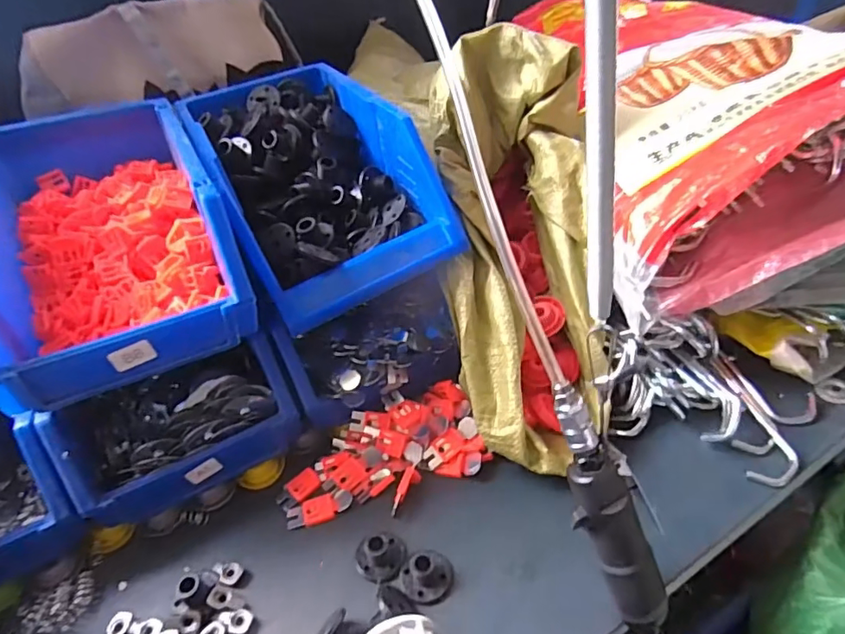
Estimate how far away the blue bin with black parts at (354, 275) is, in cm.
58.0
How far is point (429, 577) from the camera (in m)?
0.431
